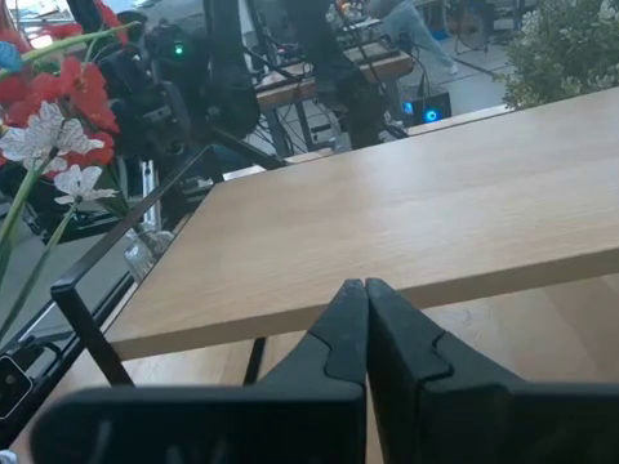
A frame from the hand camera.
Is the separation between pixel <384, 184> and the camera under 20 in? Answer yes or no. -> Yes
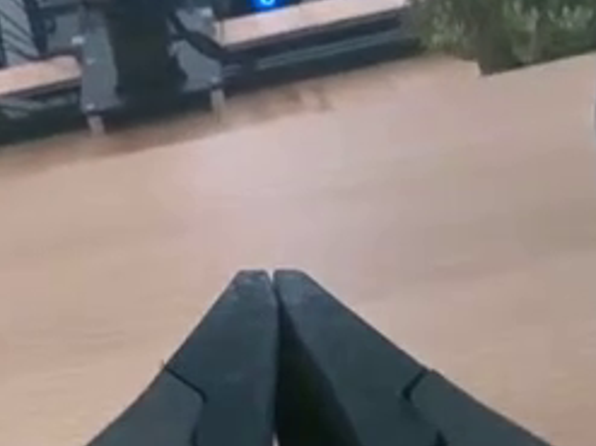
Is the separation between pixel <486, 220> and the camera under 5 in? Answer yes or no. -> No
